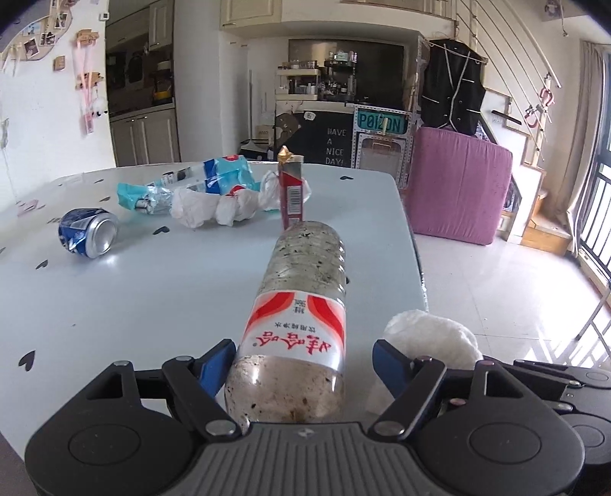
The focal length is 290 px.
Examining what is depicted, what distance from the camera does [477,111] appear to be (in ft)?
4.795

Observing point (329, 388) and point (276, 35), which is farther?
point (276, 35)

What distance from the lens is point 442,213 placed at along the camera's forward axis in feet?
5.959

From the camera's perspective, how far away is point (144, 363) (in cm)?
19.3

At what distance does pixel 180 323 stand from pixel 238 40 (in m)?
2.559

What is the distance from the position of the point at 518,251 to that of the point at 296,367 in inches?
99.09

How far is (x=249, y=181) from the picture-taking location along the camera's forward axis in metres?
0.446

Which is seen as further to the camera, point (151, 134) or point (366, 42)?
point (151, 134)

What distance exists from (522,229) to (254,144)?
2496 millimetres

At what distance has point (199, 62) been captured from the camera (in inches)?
64.39

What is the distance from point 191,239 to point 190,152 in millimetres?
2225

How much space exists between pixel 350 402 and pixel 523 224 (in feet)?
8.389

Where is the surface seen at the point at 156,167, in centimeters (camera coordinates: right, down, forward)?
(-40.6, -30.1, 66.1)

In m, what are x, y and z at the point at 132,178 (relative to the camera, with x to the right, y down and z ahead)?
(-0.445, -0.256, 0.603)

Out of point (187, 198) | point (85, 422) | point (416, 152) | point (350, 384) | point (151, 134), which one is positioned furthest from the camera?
point (151, 134)

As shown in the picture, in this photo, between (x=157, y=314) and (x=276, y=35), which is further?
(x=276, y=35)

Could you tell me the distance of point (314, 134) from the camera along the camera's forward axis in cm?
197.6

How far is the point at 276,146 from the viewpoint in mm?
2106

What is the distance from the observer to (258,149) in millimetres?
2303

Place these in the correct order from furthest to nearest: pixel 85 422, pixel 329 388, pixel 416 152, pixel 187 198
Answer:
pixel 416 152, pixel 187 198, pixel 329 388, pixel 85 422

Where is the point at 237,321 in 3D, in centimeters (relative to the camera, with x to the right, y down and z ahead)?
(-5.8, 3.7, 23.7)

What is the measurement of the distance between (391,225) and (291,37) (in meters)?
2.419

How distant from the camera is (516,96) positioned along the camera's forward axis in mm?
1324
